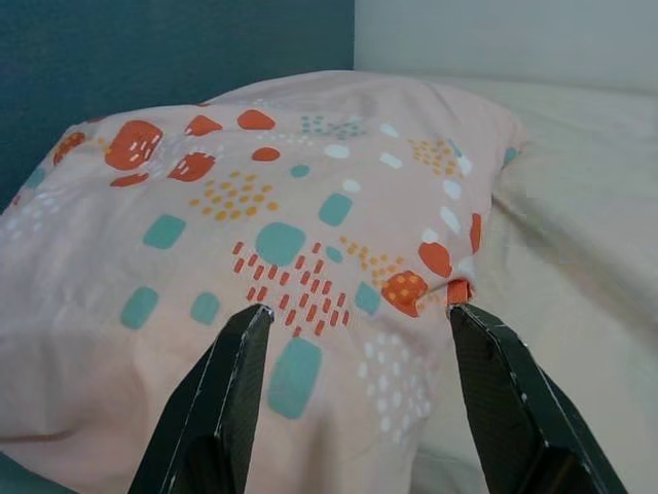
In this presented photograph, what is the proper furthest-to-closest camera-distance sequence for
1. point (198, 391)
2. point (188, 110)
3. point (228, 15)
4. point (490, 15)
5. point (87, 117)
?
point (490, 15) → point (228, 15) → point (87, 117) → point (188, 110) → point (198, 391)

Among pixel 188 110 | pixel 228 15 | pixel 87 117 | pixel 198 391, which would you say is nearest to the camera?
pixel 198 391

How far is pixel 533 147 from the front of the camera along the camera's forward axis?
0.629 meters

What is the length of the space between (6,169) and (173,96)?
8.25 inches

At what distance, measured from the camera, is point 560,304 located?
0.368 metres

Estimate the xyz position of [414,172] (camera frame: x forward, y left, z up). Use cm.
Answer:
(33.4, -6.5, 5.8)

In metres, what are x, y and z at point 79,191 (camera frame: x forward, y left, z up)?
(0.292, 0.177, 0.037)

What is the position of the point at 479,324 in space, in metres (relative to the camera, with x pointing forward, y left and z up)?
(0.097, -0.034, -0.018)

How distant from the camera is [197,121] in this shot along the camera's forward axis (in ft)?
1.120

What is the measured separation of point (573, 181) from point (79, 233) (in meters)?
0.548

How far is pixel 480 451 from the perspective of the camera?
8.8 centimetres

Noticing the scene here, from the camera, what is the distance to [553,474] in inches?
2.64

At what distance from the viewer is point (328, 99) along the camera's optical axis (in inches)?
17.79

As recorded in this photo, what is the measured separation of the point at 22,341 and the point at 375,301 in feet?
0.677

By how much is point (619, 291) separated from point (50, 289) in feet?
1.460

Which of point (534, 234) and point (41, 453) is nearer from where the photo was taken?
point (41, 453)

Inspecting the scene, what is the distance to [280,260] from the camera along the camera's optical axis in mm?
241

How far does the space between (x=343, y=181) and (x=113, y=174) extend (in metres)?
0.167

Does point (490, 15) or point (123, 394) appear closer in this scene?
point (123, 394)

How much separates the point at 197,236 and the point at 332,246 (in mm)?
80

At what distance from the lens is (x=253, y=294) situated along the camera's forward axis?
22.7 centimetres

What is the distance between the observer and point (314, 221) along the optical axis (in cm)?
26.4

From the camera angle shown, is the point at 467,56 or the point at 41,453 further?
the point at 467,56
